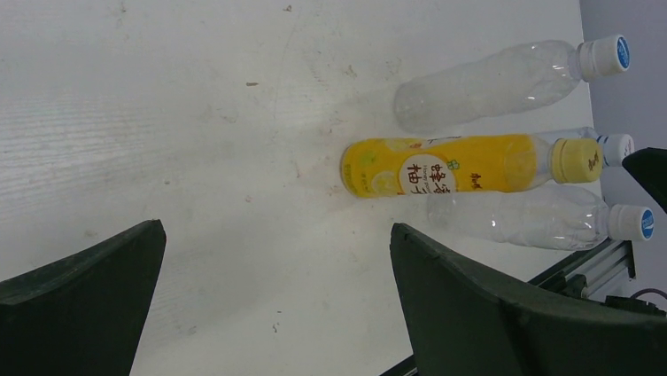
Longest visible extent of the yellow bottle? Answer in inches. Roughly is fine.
about 9 inches

